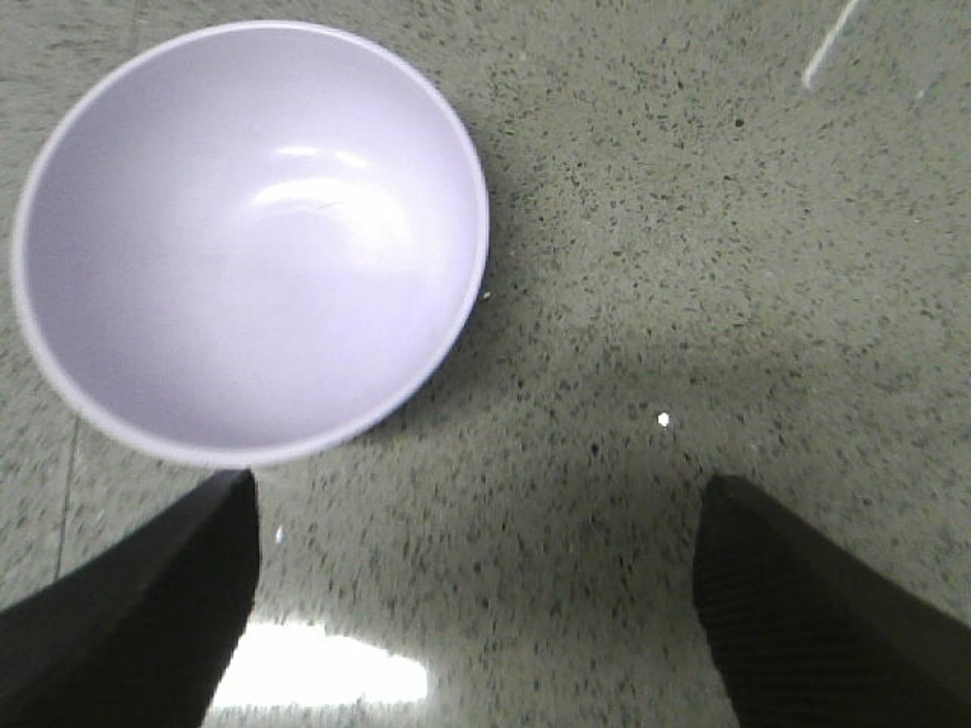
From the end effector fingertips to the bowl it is 17.9 centimetres.
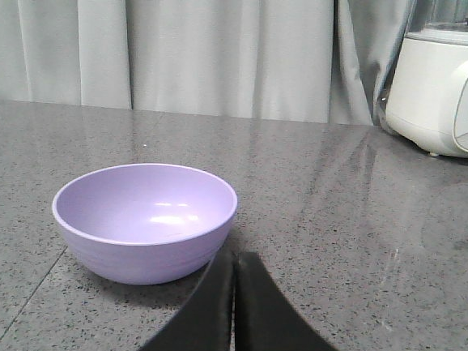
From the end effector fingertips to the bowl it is 23.7 centimetres.
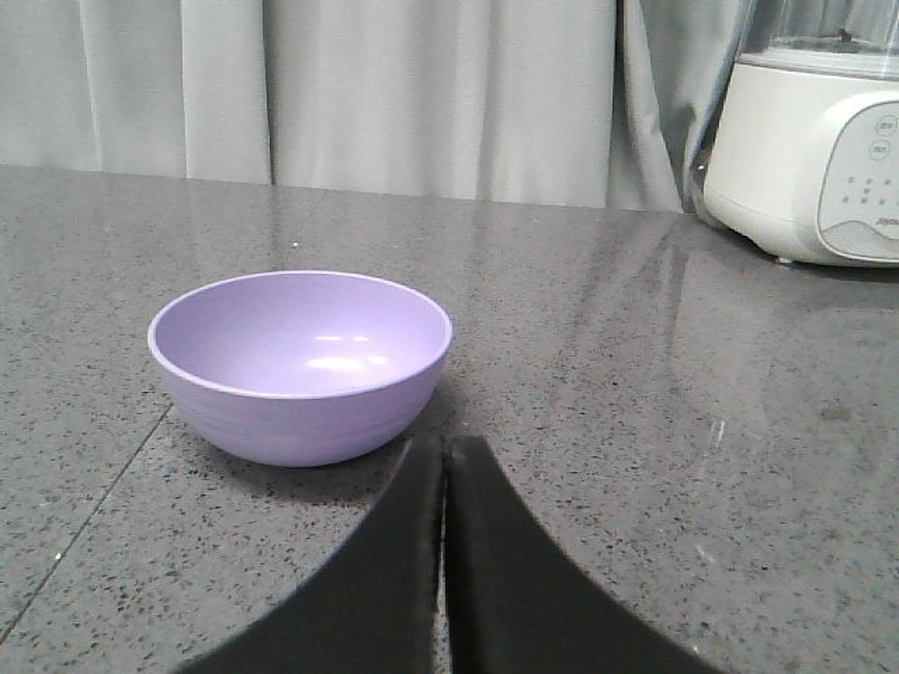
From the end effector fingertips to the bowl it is 25.1 centimetres.
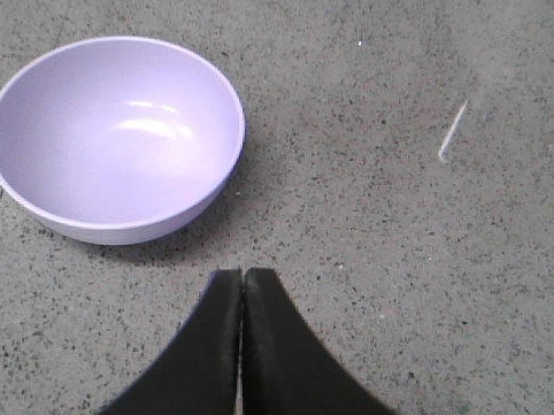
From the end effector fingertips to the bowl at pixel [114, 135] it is 24.8 centimetres.
